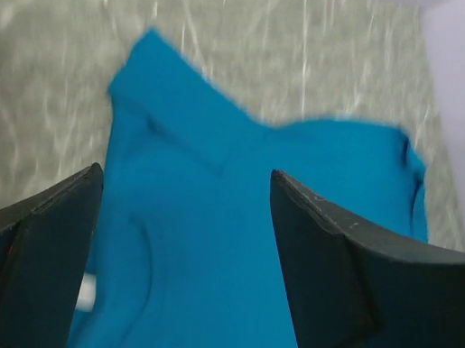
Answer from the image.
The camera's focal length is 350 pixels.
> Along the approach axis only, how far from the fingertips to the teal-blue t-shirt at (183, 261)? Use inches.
2.0 inches
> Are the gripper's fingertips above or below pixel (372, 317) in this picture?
above
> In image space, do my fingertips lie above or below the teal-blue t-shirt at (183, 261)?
above
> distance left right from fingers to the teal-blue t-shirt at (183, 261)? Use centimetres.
1.1 centimetres left
